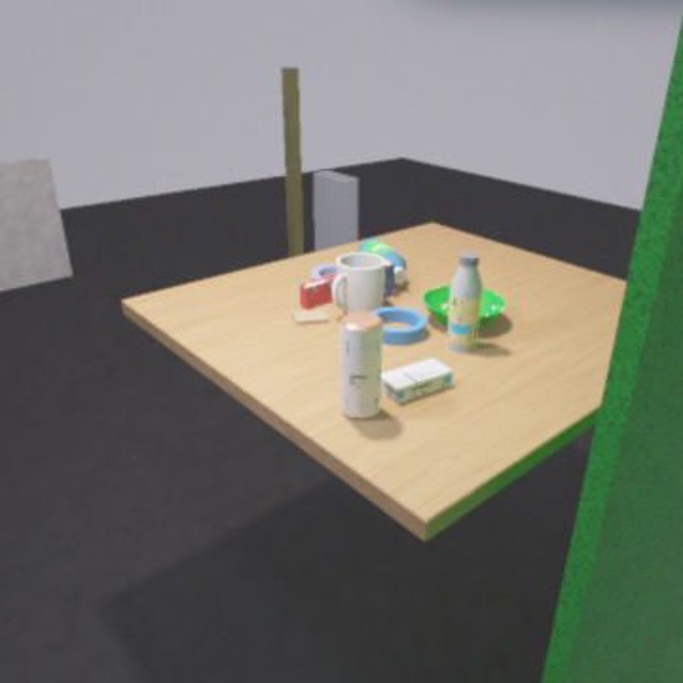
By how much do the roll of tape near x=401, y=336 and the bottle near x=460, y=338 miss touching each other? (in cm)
4.0

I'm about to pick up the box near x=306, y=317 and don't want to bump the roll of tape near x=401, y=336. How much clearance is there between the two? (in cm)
6.8

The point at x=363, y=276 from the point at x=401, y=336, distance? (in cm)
13.9

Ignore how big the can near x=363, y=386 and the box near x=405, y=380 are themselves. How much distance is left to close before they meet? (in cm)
2.3

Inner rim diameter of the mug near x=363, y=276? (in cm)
7.6

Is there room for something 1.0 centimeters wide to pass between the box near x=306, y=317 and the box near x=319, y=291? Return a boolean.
true

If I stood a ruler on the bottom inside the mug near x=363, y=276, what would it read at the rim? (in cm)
8.6

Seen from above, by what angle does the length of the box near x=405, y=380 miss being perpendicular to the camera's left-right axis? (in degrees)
59

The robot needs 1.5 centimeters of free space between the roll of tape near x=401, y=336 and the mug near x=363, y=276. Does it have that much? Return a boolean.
true

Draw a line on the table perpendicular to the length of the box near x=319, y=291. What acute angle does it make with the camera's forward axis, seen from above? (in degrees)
41

